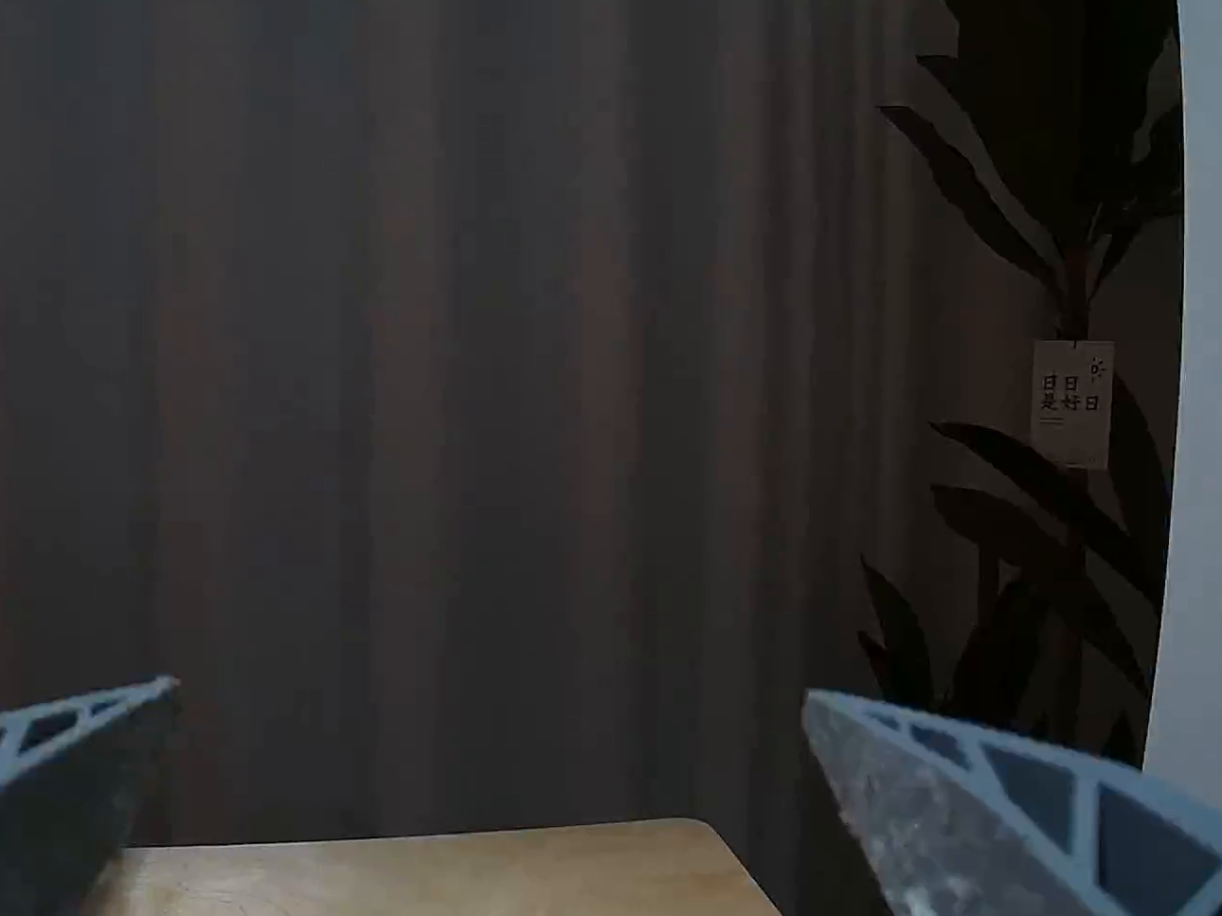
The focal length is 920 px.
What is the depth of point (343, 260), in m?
1.02
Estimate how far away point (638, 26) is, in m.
1.05
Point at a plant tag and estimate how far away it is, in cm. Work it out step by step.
Position in the image: (1074, 369)
Edge pixels: (1067, 466), (1074, 342)
Size in the image = √((1074 - 1067)² + (466 - 342)²) = 124 px
True size ≈ 12.2 cm
Depth = focal length × true size / size in the image = 920 × 12.2 / 124 = 90.5 cm
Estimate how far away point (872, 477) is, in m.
1.14
